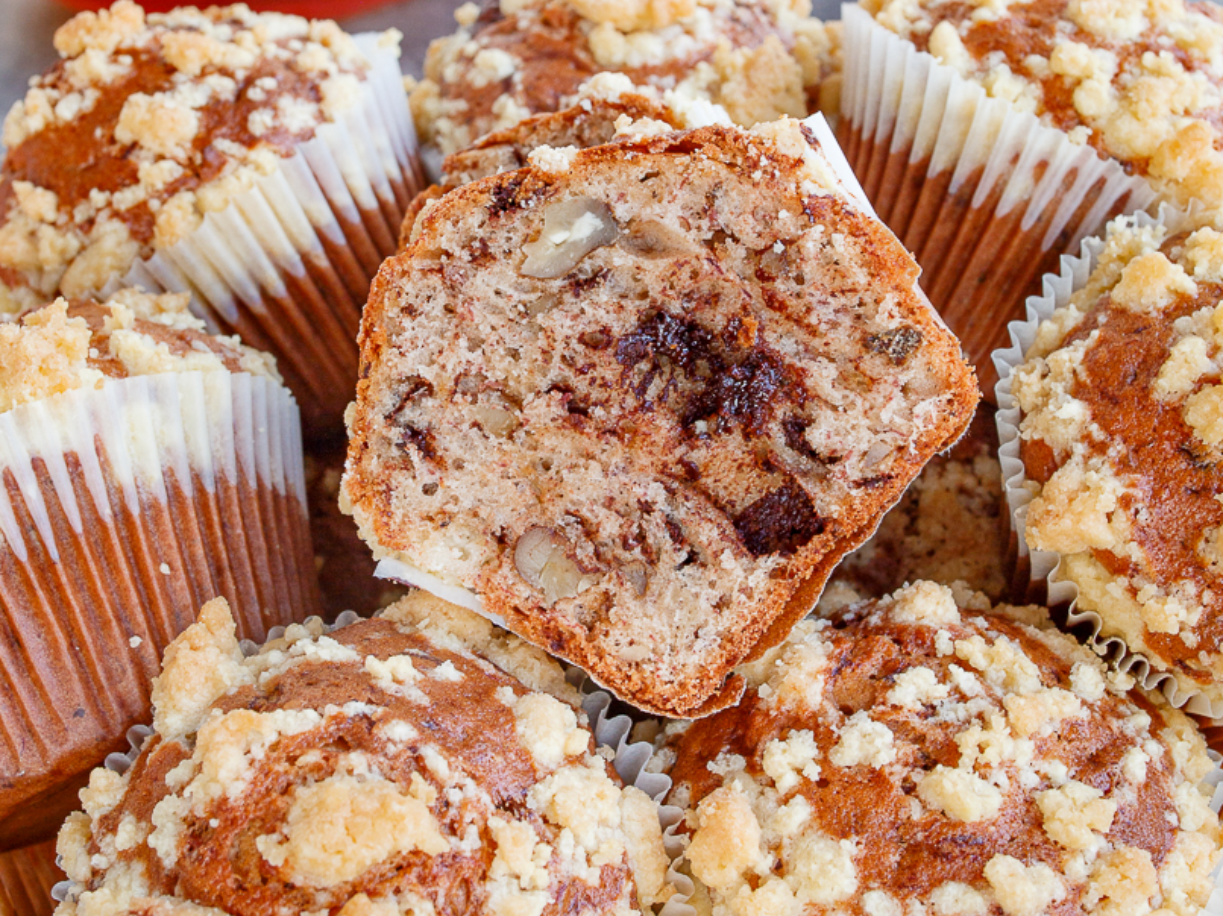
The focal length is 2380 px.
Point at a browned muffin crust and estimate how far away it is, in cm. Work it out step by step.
Pixel: (647, 396)
Endpoints: (352, 499), (920, 302)
Size in pixels = √((920 - 352)² + (499 - 302)²) = 601 px
Actual size ≈ 6.8 cm
Depth = focal length × actual size / size in pixels = 2380 × 6.8 / 601 = 26.9 cm
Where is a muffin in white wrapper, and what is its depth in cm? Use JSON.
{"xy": [402, 897], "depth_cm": 24.7}
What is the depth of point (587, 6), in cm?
31.1
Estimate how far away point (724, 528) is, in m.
0.271
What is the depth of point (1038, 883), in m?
0.255
